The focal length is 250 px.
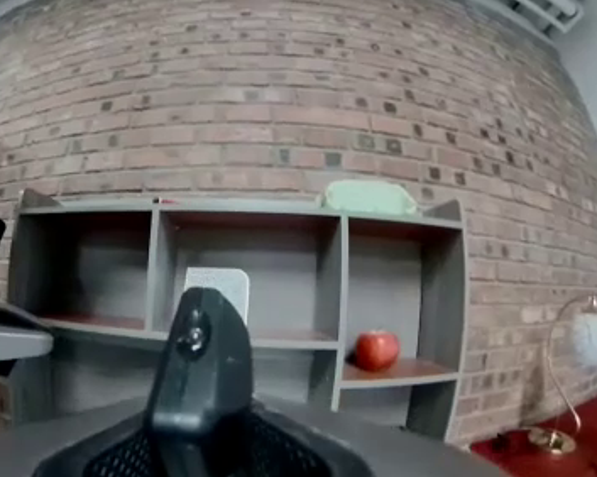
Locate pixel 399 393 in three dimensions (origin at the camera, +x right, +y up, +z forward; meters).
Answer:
(0.257, -0.343, 0.552)

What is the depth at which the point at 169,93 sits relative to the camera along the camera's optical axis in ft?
1.892

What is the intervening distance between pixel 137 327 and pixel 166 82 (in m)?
0.635

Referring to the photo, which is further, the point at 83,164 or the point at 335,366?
the point at 83,164

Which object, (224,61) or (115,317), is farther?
(224,61)

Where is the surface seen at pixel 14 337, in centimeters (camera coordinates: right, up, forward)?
(-24.8, -8.6, 12.4)

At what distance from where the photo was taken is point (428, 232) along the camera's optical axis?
0.519m

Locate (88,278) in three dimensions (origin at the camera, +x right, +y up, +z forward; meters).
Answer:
(-0.458, -0.080, 0.433)

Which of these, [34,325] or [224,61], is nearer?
[34,325]

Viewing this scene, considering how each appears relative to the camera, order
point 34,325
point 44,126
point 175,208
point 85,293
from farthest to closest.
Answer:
point 44,126 → point 85,293 → point 175,208 → point 34,325

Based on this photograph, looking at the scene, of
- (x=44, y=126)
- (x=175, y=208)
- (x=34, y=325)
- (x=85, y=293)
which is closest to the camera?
(x=34, y=325)

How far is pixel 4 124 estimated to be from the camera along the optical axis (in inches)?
17.89

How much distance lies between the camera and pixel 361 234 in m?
0.558

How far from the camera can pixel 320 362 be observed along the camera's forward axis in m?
0.463

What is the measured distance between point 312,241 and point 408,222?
191mm

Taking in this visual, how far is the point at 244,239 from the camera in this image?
0.528 m

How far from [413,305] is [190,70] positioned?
808mm

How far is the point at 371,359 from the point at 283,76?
0.685 meters

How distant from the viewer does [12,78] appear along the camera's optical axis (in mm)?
489

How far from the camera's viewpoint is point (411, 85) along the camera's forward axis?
729 millimetres

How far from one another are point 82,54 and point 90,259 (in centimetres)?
72.2

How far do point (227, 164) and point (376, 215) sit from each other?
333mm

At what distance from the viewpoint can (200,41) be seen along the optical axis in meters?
0.633
